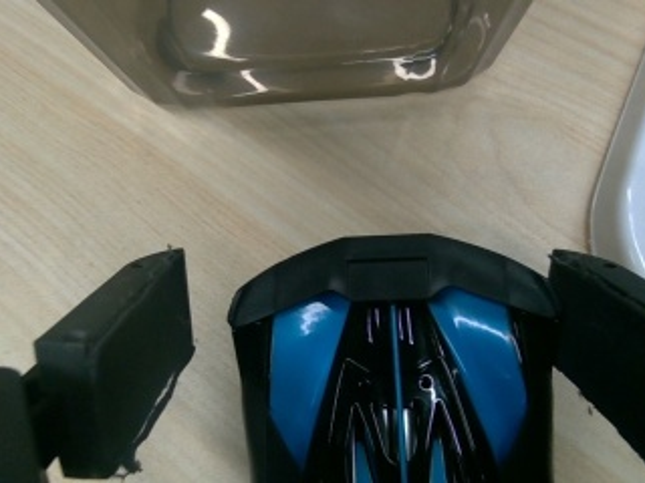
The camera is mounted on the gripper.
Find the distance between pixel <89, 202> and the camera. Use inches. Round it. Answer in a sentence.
Pixel <89, 202> appears at a camera distance of 6 inches.
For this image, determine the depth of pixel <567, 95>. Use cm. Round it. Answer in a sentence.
Pixel <567, 95> has a depth from the camera of 14 centimetres.
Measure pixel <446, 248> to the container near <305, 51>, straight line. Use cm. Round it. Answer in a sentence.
Taking depth into account, pixel <446, 248> and the container near <305, 51> are 9 centimetres apart.
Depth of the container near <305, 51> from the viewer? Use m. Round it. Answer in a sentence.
Measured from the camera, the container near <305, 51> is 0.15 metres away.
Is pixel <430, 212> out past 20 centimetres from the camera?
No
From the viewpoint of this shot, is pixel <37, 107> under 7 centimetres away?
No
